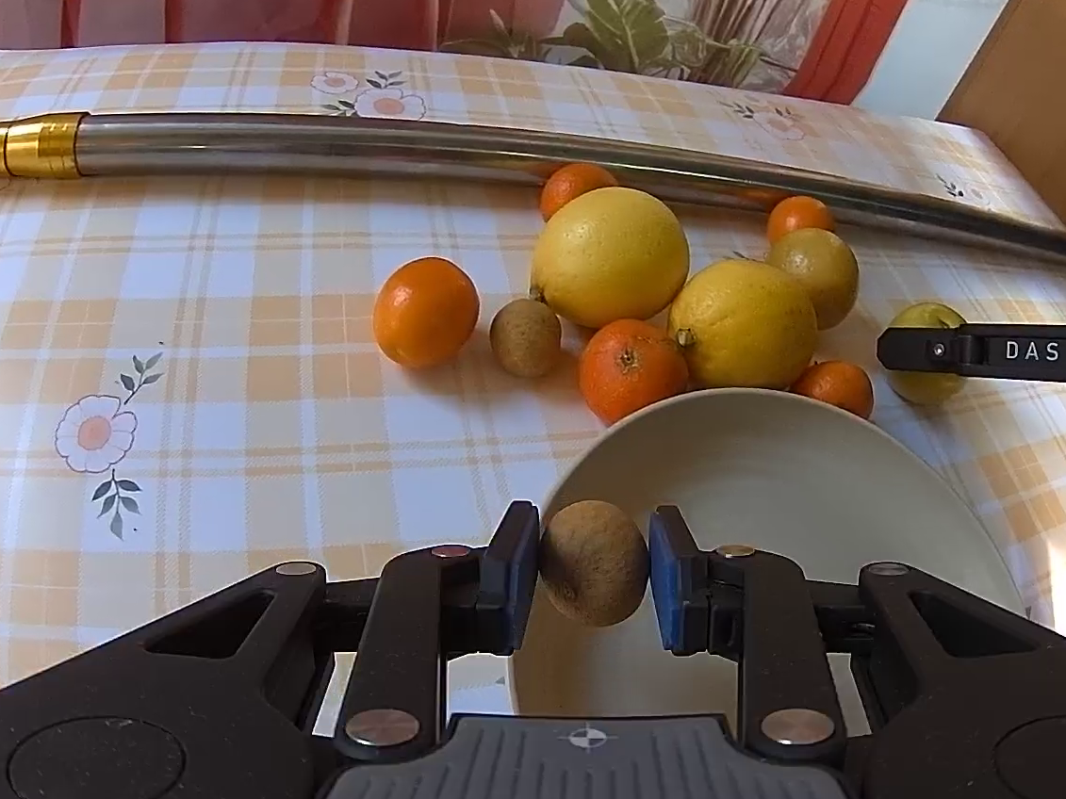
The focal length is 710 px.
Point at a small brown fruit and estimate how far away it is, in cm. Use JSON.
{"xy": [596, 569], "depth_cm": 13.8}
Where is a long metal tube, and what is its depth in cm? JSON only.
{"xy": [509, 152], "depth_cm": 31.2}
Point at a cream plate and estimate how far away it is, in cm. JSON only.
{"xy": [792, 470], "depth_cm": 25.9}
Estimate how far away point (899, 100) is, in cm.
93.5
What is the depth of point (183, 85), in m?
0.324
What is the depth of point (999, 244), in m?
0.437
